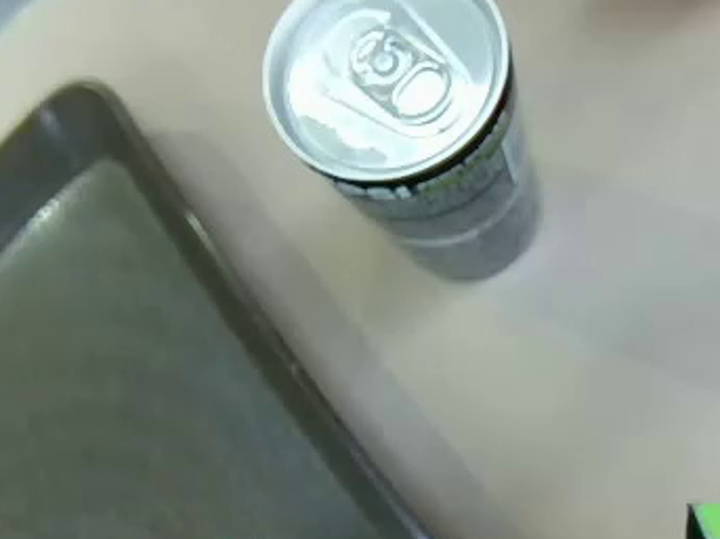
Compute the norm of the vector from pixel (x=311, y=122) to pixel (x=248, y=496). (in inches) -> approx 5.9 in
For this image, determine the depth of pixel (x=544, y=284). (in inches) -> The depth is 9.4 in.
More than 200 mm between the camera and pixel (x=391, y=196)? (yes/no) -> no
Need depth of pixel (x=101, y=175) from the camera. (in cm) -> Close to 29.4 cm.
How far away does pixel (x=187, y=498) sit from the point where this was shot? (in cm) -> It's about 25.8 cm away.
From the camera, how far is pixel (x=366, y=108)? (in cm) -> About 14.8 cm.
